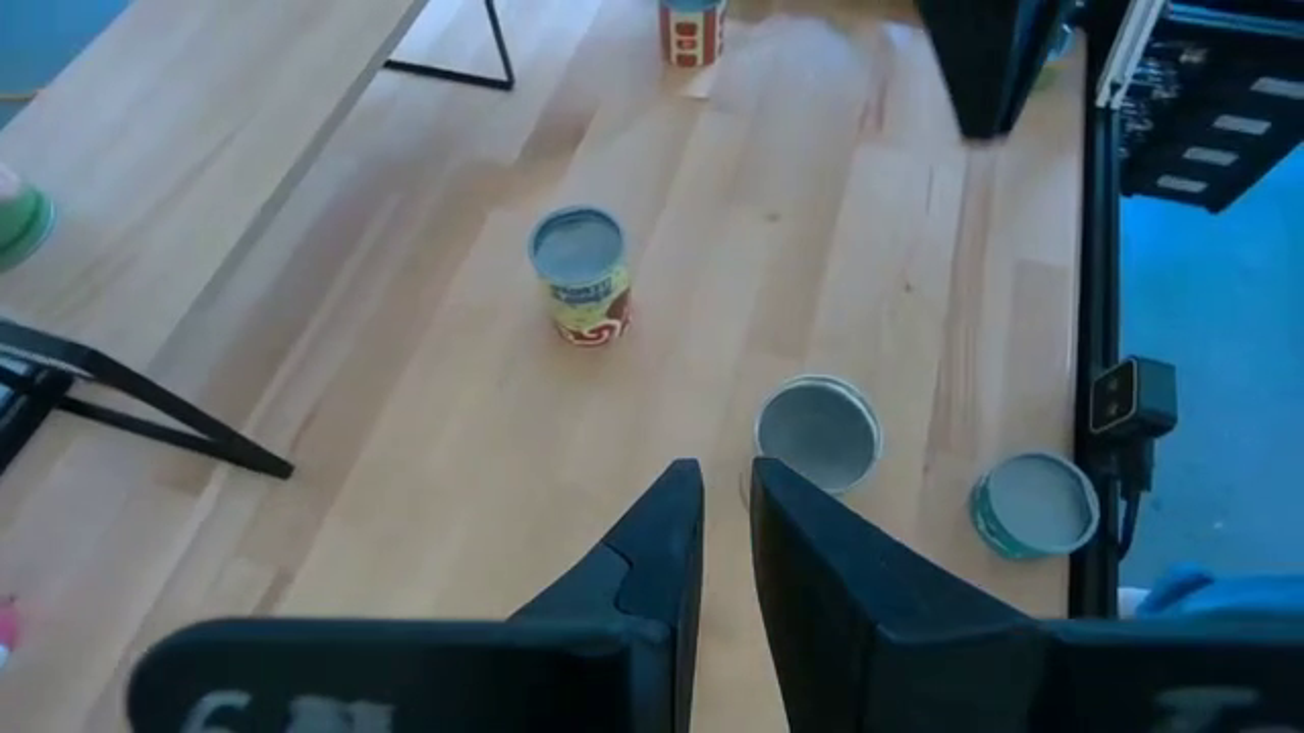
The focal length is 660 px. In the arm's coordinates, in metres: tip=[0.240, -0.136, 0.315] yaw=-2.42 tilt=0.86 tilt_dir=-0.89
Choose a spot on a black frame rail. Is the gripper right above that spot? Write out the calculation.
Black frame rail: pixel (47, 363)
Where the gripper would land: (650, 673)
Error right in the image ≈ -0.289 m
Error up in the image ≈ 0.117 m
Image right, in the arm's axes = (cos(yaw), sin(yaw)) = (cos(-2.42), sin(-2.42)) = (-0.751, -0.661)
Image up, in the arm's axes = (-sin(yaw), cos(yaw)) = (0.661, -0.751)
Move = error right × image right + error up × image up = -0.289 × (-0.751, -0.661) + 0.117 × (0.661, -0.751) = (0.294, 0.103) m
Target = tip + move = (0.240, -0.136) + (0.294, 0.103) = (0.534, -0.033) m
Distance to move = √(0.294² + 0.103²) = 0.312 m
Lined up (within 0.02 m)? 0.312 ≥ 0.02, so no
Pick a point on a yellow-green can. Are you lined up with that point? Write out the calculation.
Yellow-green can: pixel (577, 241)
Where the gripper would land: (650, 673)
Error right in the image ≈ -0.053 m
Error up in the image ≈ 0.257 m
Image right, in the arm's axes = (cos(yaw), sin(yaw)) = (cos(-2.42), sin(-2.42)) = (-0.751, -0.661)
Image up, in the arm's axes = (-sin(yaw), cos(yaw)) = (0.661, -0.751)
Move = error right × image right + error up × image up = -0.053 × (-0.751, -0.661) + 0.257 × (0.661, -0.751) = (0.210, -0.158) m
Target = tip + move = (0.240, -0.136) + (0.210, -0.158) = (0.450, -0.294) m
Distance to move = √(0.210² + (-0.158)²) = 0.263 m
Lined up (within 0.02 m)? 0.263 ≥ 0.02, so no
